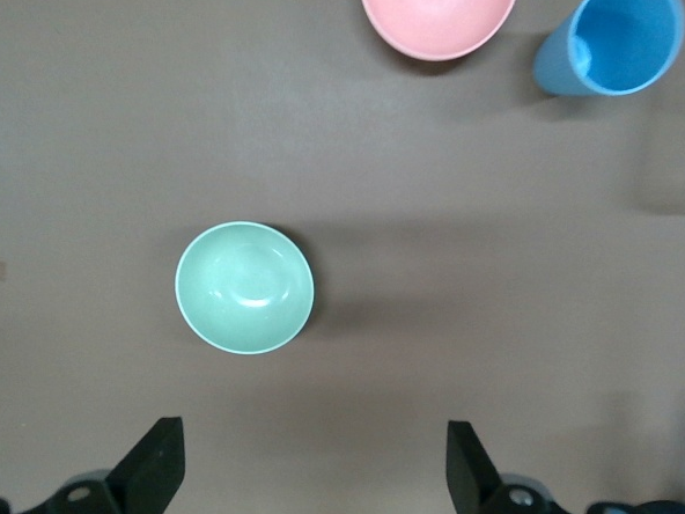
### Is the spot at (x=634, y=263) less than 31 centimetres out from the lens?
No.

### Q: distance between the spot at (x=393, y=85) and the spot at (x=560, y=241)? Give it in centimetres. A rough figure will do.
Approx. 24 centimetres.

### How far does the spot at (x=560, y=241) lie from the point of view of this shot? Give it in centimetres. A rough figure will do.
Approx. 47 centimetres.

